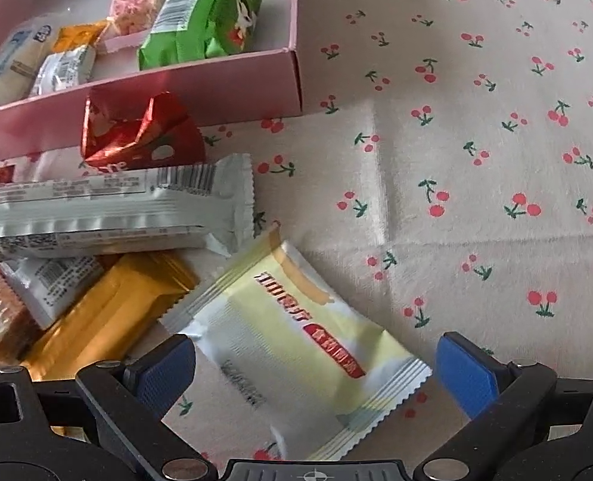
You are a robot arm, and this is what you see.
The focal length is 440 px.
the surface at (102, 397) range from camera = 0.076 meters
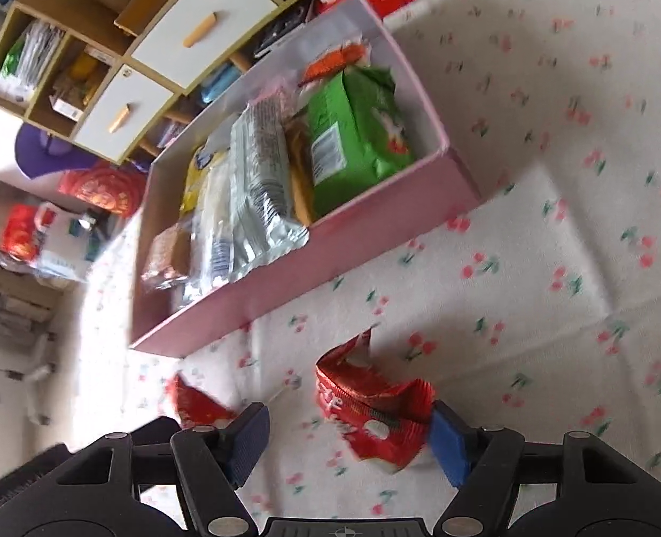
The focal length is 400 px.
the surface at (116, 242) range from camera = 0.502 meters
